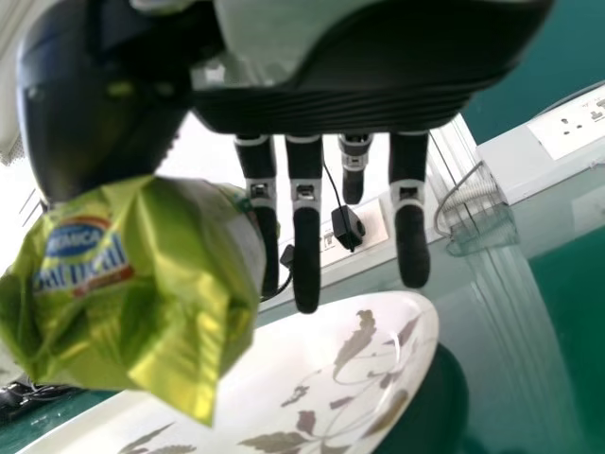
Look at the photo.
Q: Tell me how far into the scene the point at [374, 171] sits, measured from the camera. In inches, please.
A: about 23.5 inches
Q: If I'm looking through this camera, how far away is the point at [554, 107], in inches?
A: about 18.7 inches
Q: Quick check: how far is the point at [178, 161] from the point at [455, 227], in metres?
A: about 0.571 metres
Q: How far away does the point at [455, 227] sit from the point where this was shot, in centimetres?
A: about 49.7 centimetres
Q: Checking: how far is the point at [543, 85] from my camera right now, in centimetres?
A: about 48.3 centimetres
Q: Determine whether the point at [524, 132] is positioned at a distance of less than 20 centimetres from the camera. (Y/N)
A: N
